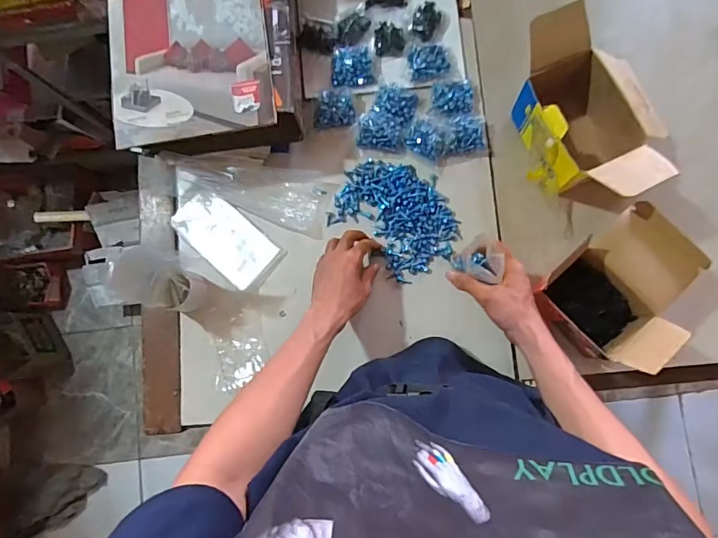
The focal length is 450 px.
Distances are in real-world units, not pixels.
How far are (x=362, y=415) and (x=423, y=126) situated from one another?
475mm

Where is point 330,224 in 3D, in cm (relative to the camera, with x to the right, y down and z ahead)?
(-4.1, -6.5, 67.3)

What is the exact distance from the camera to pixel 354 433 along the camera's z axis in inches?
11.41

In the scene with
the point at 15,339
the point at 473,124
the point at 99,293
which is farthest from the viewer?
the point at 99,293

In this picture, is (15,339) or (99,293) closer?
(15,339)

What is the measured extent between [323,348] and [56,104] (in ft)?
3.646

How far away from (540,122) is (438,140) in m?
0.141

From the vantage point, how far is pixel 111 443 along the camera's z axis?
1.475 m

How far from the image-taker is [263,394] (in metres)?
0.426

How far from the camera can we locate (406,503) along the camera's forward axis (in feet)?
0.830

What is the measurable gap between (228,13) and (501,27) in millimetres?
399

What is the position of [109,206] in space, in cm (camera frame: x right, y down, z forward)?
(-72.4, -18.2, 136.9)

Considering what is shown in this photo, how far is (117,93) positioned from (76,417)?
1.290 m

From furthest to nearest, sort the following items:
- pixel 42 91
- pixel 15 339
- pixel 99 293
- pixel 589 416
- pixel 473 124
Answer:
pixel 99 293 → pixel 15 339 → pixel 42 91 → pixel 473 124 → pixel 589 416

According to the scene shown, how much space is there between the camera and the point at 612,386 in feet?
2.087

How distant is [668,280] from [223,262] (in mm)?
595

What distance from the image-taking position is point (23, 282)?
153.0 cm

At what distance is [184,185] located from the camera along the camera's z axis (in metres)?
0.692

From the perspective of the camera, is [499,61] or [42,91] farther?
[42,91]

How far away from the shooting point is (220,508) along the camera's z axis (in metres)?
0.295

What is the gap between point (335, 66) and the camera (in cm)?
68.2

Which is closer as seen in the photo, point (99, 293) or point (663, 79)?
point (663, 79)

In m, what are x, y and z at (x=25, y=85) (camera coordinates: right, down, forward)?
(-0.794, -0.438, 1.137)
